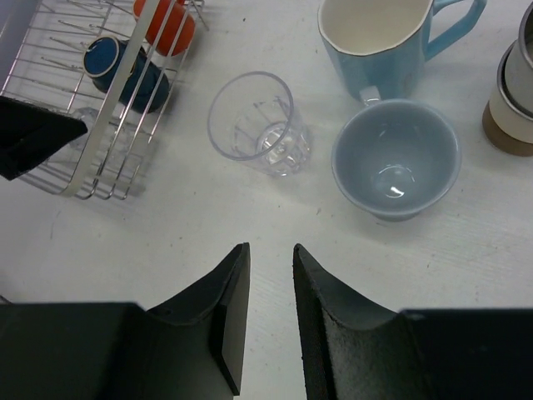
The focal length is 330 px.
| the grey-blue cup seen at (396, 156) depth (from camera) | 11 in |
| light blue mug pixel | (379, 37) |
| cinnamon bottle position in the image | cinnamon bottle not visible |
